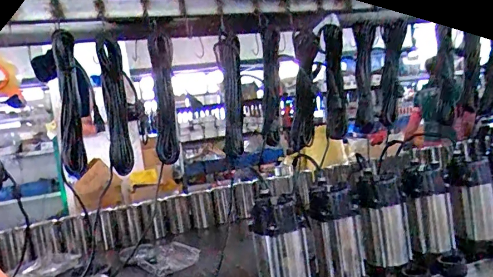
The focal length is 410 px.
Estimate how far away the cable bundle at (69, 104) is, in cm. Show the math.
Opposite edges: (60, 29), (76, 178)
Actual size ≈ 37.7 cm
Apparent size = √((76 - 60)² + (178 - 29)²) = 150 px
Depth = focal length · actual size / apparent size = 410 · 37.7 / 150 = 103.0 cm
